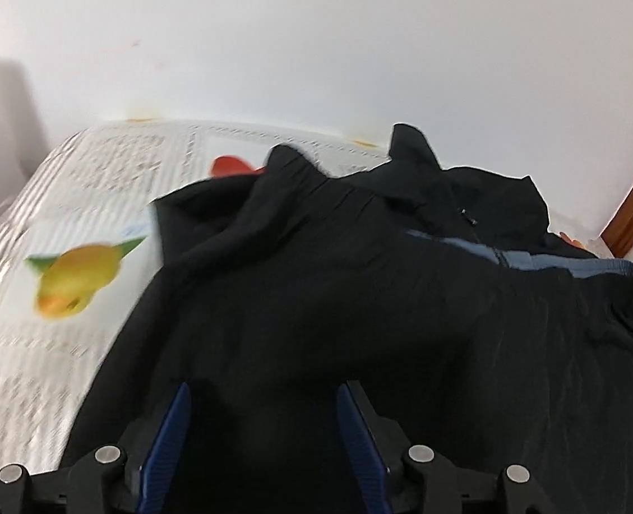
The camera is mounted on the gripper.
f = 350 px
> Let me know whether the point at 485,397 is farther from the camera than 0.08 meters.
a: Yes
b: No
a: Yes
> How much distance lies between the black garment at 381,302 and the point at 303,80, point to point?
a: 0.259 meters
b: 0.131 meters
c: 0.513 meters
a: 0.259 meters
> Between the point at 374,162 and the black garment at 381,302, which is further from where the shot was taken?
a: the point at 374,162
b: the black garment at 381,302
a: the point at 374,162
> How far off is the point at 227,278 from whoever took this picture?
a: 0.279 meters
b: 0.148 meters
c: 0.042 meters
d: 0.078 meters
b: 0.148 meters
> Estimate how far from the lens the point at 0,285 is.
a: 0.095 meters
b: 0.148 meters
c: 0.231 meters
b: 0.148 meters
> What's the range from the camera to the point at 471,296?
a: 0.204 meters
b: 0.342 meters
a: 0.204 meters
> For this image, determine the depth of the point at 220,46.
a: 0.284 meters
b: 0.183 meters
a: 0.284 meters
